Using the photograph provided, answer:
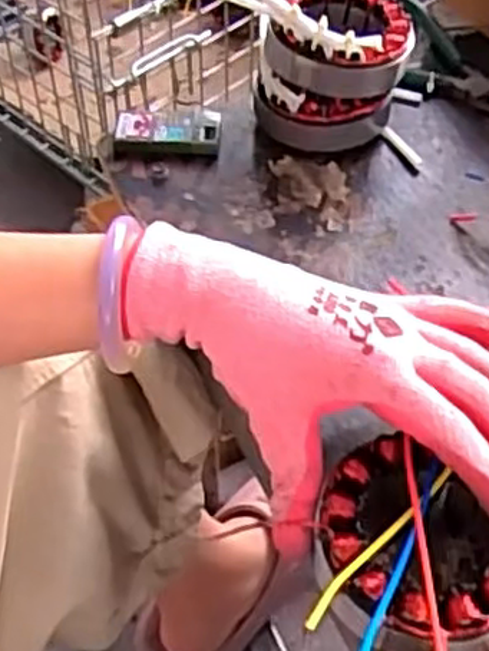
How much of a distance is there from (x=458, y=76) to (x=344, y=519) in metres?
0.344

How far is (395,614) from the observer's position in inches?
13.86

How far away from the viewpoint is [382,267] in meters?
0.505

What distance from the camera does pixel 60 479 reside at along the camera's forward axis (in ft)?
1.516

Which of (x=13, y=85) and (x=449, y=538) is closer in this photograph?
(x=449, y=538)

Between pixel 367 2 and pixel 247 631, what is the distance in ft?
1.655

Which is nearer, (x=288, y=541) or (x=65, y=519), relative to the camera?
(x=288, y=541)

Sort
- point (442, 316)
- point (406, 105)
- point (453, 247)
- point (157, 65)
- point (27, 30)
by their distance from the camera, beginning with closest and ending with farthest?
point (442, 316) < point (453, 247) < point (406, 105) < point (157, 65) < point (27, 30)

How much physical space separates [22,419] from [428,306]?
0.199 meters

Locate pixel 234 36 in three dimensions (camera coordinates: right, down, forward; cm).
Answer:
(-1.5, -43.3, 131.0)

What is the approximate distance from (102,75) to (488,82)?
22.74 inches

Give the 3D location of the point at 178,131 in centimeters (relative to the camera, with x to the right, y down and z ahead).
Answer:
(-4.2, -12.5, 56.6)

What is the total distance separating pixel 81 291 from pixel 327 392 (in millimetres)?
111

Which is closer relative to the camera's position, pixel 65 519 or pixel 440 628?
pixel 440 628

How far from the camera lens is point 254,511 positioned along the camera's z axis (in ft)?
2.552

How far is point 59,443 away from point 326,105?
24.9 centimetres

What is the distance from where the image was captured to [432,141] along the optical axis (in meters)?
0.572

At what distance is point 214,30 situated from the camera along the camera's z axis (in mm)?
1195

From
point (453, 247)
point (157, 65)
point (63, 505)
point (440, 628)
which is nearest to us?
point (440, 628)

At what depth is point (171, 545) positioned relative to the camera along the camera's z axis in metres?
0.631

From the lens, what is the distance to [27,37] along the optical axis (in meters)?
1.258

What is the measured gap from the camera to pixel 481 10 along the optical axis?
0.619m

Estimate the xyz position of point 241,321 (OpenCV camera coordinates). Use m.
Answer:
(-0.001, -0.002, 0.372)
